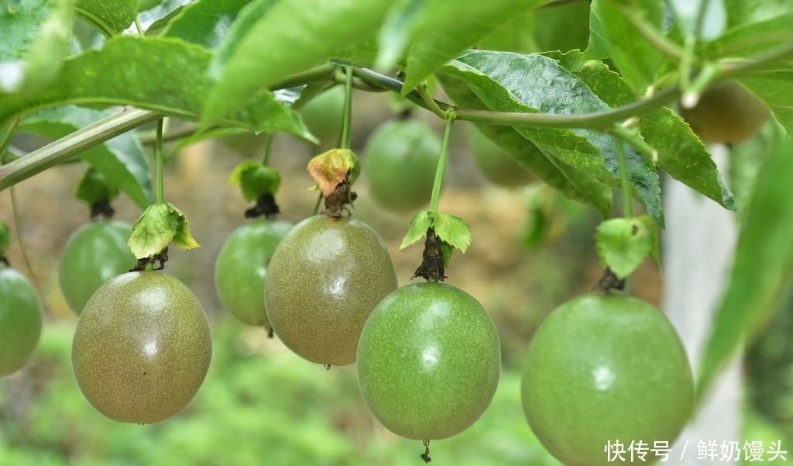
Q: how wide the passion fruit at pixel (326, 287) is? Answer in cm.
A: A gripper closing on the passion fruit at pixel (326, 287) needs an opening of about 6.0 cm.
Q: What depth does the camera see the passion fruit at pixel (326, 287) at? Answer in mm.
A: The camera sees the passion fruit at pixel (326, 287) at a depth of 550 mm.
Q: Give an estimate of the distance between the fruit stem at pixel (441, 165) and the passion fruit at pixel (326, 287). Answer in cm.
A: Measured point to point, the fruit stem at pixel (441, 165) and the passion fruit at pixel (326, 287) are 6.9 cm apart.
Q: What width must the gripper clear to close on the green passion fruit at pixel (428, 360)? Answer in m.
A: The real-world width of the green passion fruit at pixel (428, 360) is close to 0.055 m.
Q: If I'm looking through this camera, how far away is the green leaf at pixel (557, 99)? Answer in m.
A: The green leaf at pixel (557, 99) is at a depth of 0.539 m.
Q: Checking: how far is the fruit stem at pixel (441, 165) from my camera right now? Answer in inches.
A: The estimated depth of the fruit stem at pixel (441, 165) from the camera is 21.3 in.
